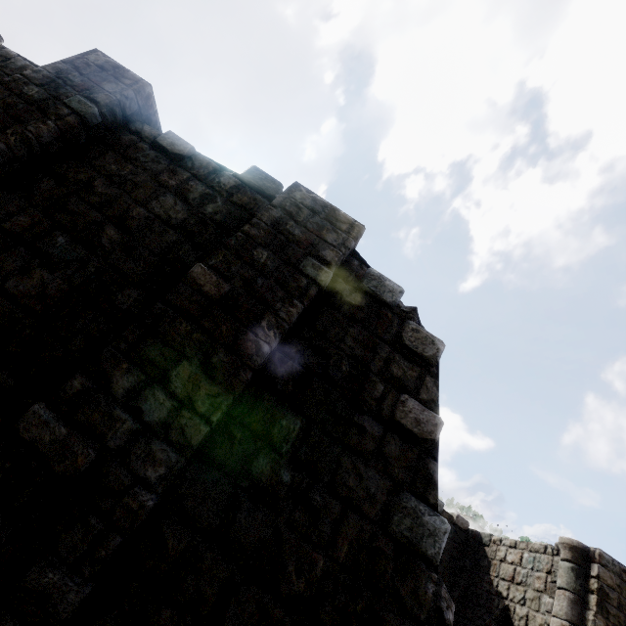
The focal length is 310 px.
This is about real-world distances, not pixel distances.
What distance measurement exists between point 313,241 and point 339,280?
69cm

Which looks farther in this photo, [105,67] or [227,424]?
[105,67]

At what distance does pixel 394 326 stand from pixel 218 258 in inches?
98.2

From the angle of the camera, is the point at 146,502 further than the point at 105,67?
No

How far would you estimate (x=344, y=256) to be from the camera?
4.38 m

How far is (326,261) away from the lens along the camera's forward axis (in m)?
4.12

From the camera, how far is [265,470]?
127 inches

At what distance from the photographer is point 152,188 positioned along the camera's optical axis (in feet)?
15.2

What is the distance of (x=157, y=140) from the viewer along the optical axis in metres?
5.03

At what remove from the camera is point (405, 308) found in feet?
14.7

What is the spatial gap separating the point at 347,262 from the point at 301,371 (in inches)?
72.7

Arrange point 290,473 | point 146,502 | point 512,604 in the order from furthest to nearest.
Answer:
point 512,604
point 290,473
point 146,502

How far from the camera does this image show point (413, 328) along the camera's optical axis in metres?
4.34

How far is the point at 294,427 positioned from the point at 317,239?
243 centimetres

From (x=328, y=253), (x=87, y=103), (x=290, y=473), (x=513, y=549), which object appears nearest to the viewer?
(x=290, y=473)

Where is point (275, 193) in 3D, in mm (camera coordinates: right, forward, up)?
(-607, 5047, 1932)

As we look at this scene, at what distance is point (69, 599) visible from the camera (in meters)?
2.22

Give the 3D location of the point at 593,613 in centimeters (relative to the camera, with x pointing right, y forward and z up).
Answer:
(634, 709, -681)

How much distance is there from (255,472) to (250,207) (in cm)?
366

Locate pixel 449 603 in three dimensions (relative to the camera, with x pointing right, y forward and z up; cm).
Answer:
(132, 304, -282)

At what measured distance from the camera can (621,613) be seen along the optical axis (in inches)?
281

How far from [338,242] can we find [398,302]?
4.05 feet

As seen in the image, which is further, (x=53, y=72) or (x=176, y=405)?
(x=53, y=72)
